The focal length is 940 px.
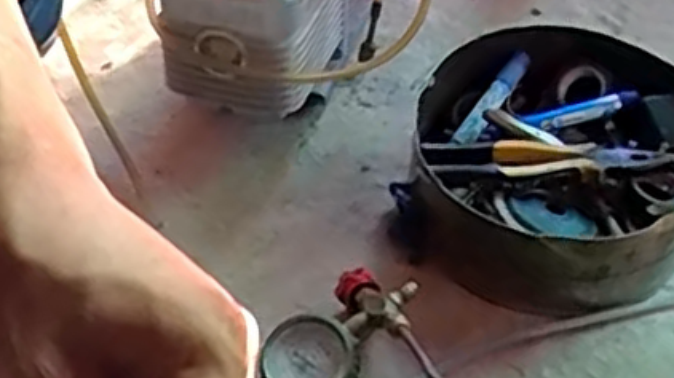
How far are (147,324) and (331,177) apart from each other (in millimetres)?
559

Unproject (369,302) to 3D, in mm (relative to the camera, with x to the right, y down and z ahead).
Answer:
(23, 79, 662)

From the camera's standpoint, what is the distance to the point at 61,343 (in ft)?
0.924

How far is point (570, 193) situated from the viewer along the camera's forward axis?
2.416ft

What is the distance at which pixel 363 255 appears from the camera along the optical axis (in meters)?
0.761

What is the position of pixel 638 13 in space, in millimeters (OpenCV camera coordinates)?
(339, -198, 1041)

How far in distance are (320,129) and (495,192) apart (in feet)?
0.696

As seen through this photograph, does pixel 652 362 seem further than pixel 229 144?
No

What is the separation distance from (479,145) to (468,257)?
0.099 m

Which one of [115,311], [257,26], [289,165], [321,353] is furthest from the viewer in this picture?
[289,165]

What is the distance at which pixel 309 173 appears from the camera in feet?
2.777

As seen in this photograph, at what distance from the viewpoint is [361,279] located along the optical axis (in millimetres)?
710

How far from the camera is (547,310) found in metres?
0.710

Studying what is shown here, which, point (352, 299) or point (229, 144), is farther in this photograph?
point (229, 144)

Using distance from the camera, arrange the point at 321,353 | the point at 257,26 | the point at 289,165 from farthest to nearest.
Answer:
the point at 289,165, the point at 257,26, the point at 321,353

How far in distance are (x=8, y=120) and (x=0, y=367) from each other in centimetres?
8.0

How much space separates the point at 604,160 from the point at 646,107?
7.8 centimetres

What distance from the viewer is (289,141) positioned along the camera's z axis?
2.858ft

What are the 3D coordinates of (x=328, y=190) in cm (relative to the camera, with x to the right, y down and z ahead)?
(-0.7, 0.1, 82.6)

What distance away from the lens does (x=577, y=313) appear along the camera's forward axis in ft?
2.331

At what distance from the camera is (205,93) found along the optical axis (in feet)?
2.640

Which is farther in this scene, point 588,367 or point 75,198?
point 588,367
